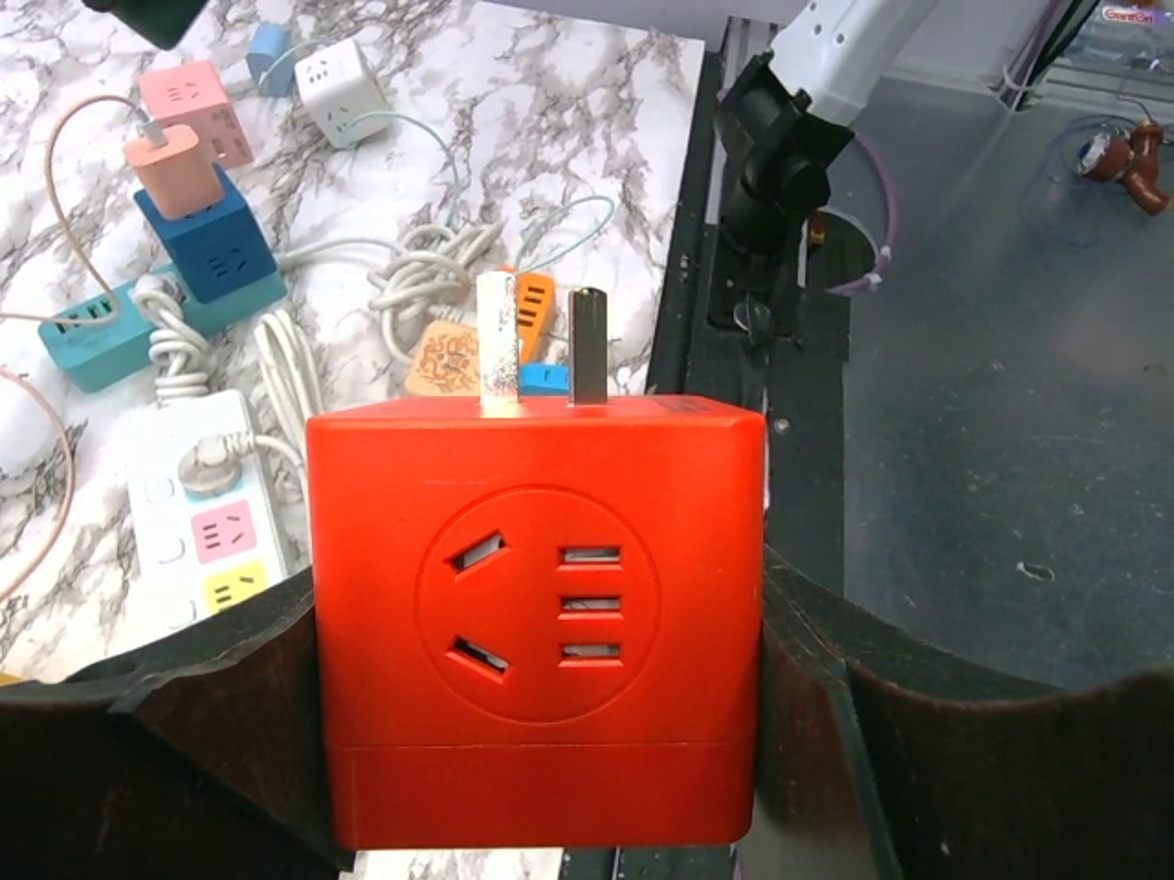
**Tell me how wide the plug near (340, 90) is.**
The plug near (340, 90) has a width of 2.4 in.

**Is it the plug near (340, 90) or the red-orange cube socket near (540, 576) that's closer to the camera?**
Of the plug near (340, 90) and the red-orange cube socket near (540, 576), the shallower in depth is the red-orange cube socket.

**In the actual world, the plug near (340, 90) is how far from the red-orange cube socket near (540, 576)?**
The plug near (340, 90) and the red-orange cube socket near (540, 576) sit about 24.1 in from each other.

